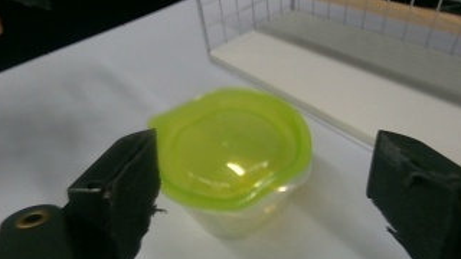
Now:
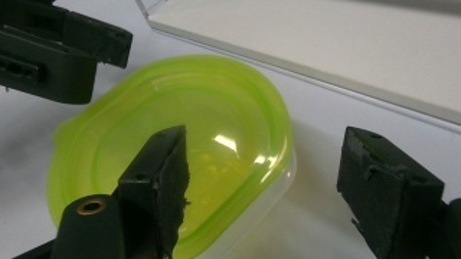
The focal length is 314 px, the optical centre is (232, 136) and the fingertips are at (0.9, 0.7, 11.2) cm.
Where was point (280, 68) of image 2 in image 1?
[307, 112]
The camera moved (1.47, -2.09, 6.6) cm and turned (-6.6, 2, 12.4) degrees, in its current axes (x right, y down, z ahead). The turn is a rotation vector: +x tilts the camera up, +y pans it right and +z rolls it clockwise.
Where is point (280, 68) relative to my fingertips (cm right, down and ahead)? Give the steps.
Match in image 1: (307, 112)
Lens distortion: small
Corrected for the turn = (307, 112) rotated by (6.6, -2, -12.4) degrees = (286, 61)
Shift in y = 61 - 68 = -7 px, too small to triangulate
Depth ~ 22.8 cm
Right of the camera = (x - centre x) * depth / focal length = (280 - 232) * 22.8 / 314 = 3.5 cm
Down from the camera = (y - centre y) * depth / focal length = (68 - 136) * 22.8 / 314 = -4.9 cm
From the fingertips = (right, down, depth) - fingertips = (3.5, -4.9, 22.8) - (0.9, 0.7, 11.2) = (2.6, -5.6, 11.6) cm
If I closed now, would that point be between the fingertips? no
